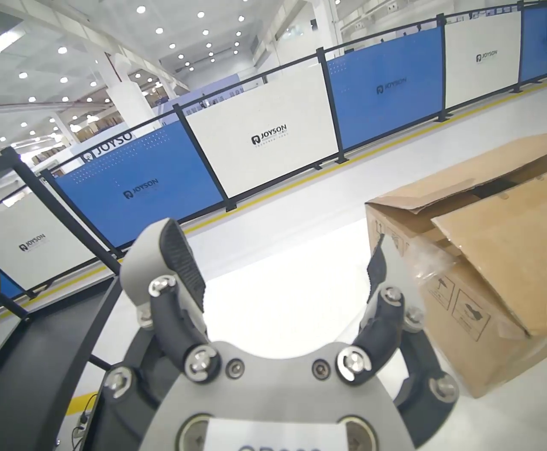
* **d(the box seen at [482, 256], pixel [75, 45]) (mm):** 5214
* **larger camera distance pixel [468, 381] or the box seen at [482, 256]:** pixel [468, 381]
* **nearest pick (pixel [112, 378], pixel [470, 168]):** pixel [112, 378]
